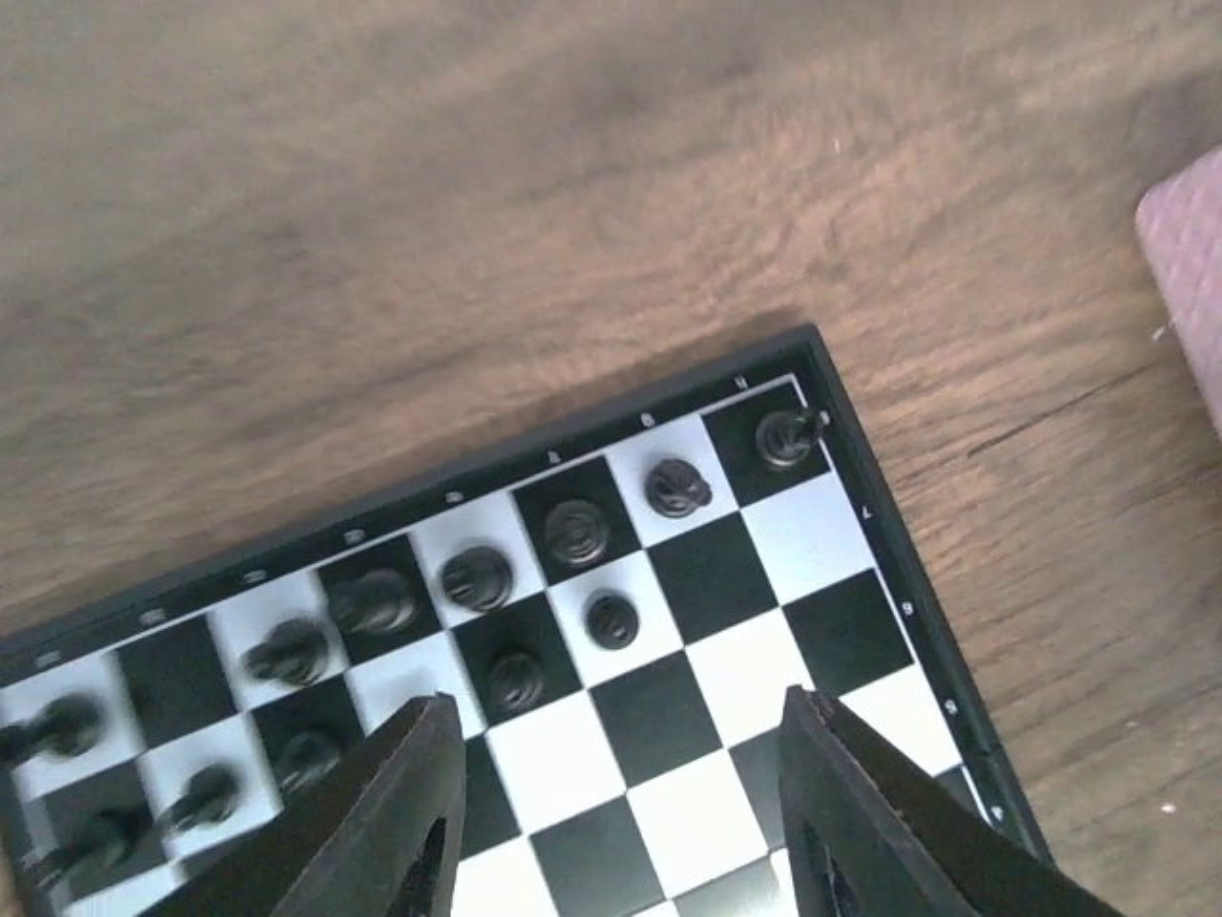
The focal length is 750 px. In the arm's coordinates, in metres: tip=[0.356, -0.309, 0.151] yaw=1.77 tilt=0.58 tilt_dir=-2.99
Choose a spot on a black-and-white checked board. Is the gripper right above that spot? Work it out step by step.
Black-and-white checked board: pixel (621, 797)
Where the gripper would land: (609, 645)
Error right in the image: about 0.003 m
Error up in the image: about -0.045 m
Image right, in the arm's axes = (cos(yaw), sin(yaw)) = (cos(1.77), sin(1.77)) = (-0.198, 0.980)
Image up, in the arm's axes = (-sin(yaw), cos(yaw)) = (-0.980, -0.198)
Move = error right * image right + error up * image up = 0.003 * (-0.198, 0.980) + (-0.045) * (-0.980, -0.198) = (0.044, 0.012) m
New position = tip + move = (0.356, -0.309) + (0.044, 0.012) = (0.400, -0.297) m
Length of the move = sqrt(0.044^2 + 0.012^2) = 0.046 m
Lined up (within 0.02 m)? 0.046 >= 0.02, so no
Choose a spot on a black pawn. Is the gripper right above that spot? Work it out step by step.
Black pawn: pixel (676, 491)
Where the gripper would land: (609, 645)
Error right in the image: about 0.020 m
Error up in the image: about 0.044 m
Image right, in the arm's axes = (cos(yaw), sin(yaw)) = (cos(1.77), sin(1.77)) = (-0.198, 0.980)
Image up, in the arm's axes = (-sin(yaw), cos(yaw)) = (-0.980, -0.198)
Move = error right * image right + error up * image up = 0.020 * (-0.198, 0.980) + 0.044 * (-0.980, -0.198) = (-0.047, 0.011) m
New position = tip + move = (0.356, -0.309) + (-0.047, 0.011) = (0.309, -0.298) m
Length of the move = sqrt((-0.047)^2 + 0.011^2) = 0.048 m
Lined up (within 0.02 m)? 0.048 >= 0.02, so no
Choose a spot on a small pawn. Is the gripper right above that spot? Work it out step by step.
Small pawn: pixel (65, 726)
Where the gripper would land: (609, 645)
Error right in the image: about -0.152 m
Error up in the image: about -0.021 m
Image right, in the arm's axes = (cos(yaw), sin(yaw)) = (cos(1.77), sin(1.77)) = (-0.198, 0.980)
Image up, in the arm's axes = (-sin(yaw), cos(yaw)) = (-0.980, -0.198)
Move = error right * image right + error up * image up = -0.152 * (-0.198, 0.980) + (-0.021) * (-0.980, -0.198) = (0.051, -0.145) m
New position = tip + move = (0.356, -0.309) + (0.051, -0.145) = (0.407, -0.454) m
Length of the move = sqrt(0.051^2 + (-0.145)^2) = 0.154 m
Lined up (within 0.02 m)? 0.154 >= 0.02, so no
